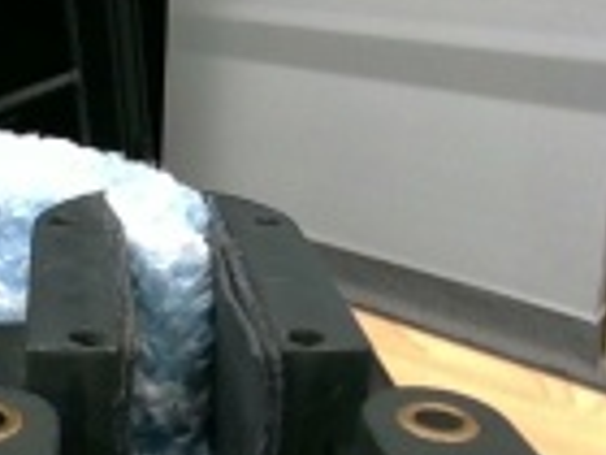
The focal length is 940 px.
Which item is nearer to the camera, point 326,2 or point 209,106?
point 326,2

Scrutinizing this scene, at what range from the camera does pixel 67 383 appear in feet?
0.24

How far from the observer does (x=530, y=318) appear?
164.0cm

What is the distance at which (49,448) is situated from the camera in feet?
0.21

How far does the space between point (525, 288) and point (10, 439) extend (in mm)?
1613

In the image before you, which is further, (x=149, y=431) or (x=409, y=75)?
(x=409, y=75)

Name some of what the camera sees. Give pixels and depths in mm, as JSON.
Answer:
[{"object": "cloth", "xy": [166, 387], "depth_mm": 96}]

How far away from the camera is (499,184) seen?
1585 mm

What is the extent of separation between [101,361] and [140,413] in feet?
0.08

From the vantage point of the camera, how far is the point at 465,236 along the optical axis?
1.66m

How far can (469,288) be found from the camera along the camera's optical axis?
5.522ft

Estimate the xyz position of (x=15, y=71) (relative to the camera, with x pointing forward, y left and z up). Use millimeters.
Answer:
(1552, 490, 269)

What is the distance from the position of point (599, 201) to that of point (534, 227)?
10.8cm

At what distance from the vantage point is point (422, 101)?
1.60 meters

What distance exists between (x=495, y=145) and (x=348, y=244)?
345 mm

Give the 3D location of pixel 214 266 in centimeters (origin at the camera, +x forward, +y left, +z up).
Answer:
(9.8, 0.9, -0.4)

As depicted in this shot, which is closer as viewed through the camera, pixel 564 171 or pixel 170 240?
pixel 170 240

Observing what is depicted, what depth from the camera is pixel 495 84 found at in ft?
5.02
